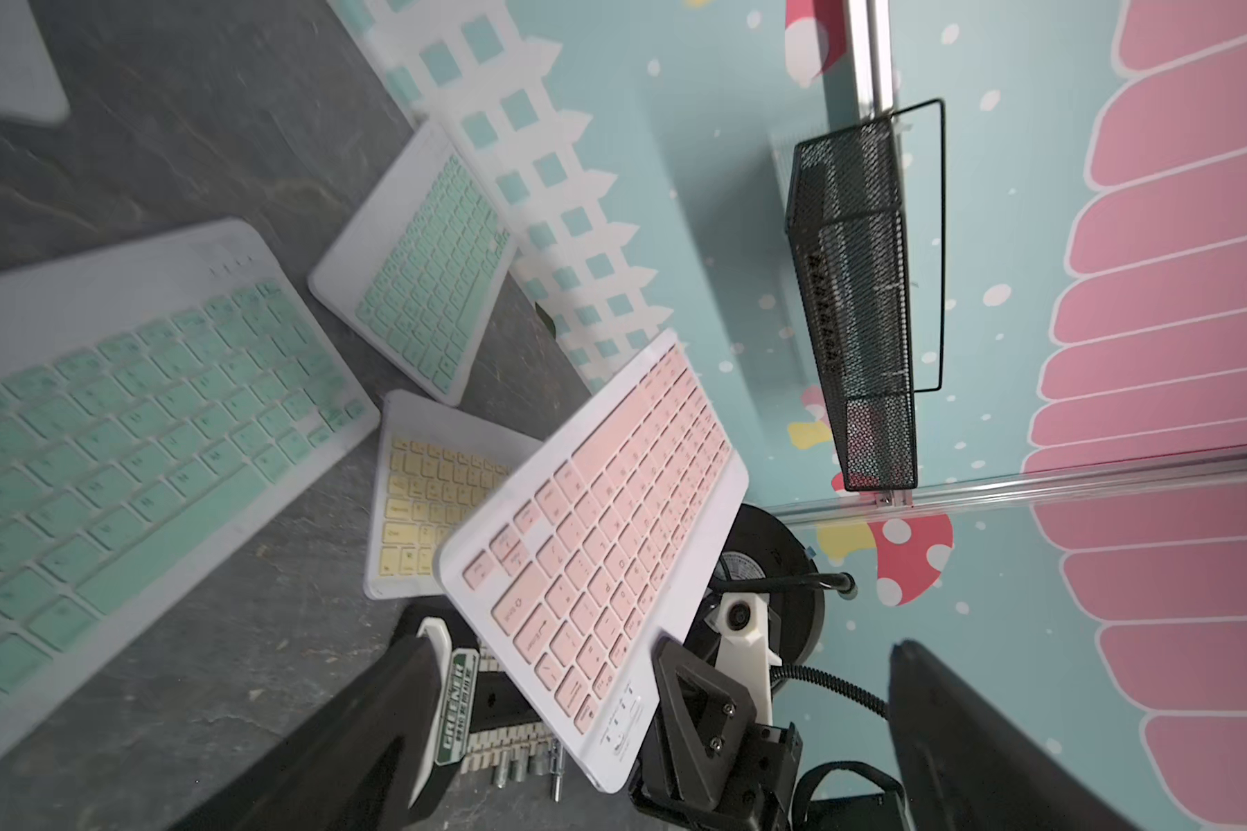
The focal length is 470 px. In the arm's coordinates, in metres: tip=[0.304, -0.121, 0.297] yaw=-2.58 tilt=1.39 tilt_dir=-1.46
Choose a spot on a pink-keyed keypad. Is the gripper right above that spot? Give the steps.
Pink-keyed keypad: at (599, 532)
Spot straight below the gripper: (4, 712)
Error right in the image ≈ 0.118 m
Error up in the image ≈ 0.082 m
Image right, in the arm's axes = (cos(yaw), sin(yaw)) = (cos(-2.58), sin(-2.58)) = (-0.846, -0.533)
Image up, in the arm's axes = (-sin(yaw), cos(yaw)) = (0.533, -0.846)
Move = error right × image right + error up × image up = 0.118 × (-0.846, -0.533) + 0.082 × (0.533, -0.846) = (-0.056, -0.132) m
Target = tip + move = (0.304, -0.121) + (-0.056, -0.132) = (0.248, -0.253) m
Distance to move = √((-0.056)² + (-0.132)²) = 0.143 m
Lined up (within 0.02 m)? 0.143 ≥ 0.02, so no
